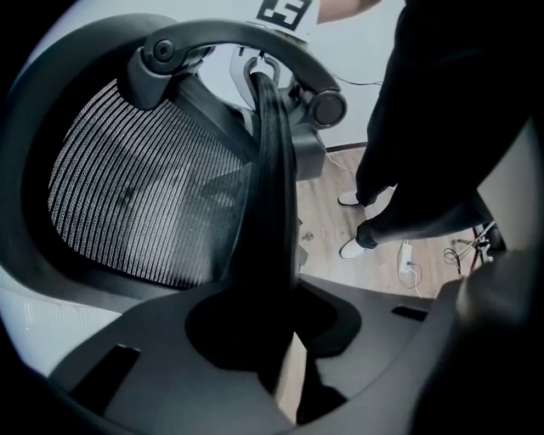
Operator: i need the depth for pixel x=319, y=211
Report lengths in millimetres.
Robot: Approximately 1058 mm.
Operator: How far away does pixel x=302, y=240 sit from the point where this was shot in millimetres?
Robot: Approximately 1010 mm.
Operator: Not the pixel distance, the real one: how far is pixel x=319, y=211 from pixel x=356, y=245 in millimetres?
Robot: Approximately 402 mm.
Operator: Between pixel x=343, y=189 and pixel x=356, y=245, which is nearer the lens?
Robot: Pixel x=356, y=245.
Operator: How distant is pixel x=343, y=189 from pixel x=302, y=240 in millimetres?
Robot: Approximately 613 mm.
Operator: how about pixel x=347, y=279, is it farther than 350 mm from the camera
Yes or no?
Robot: Yes.
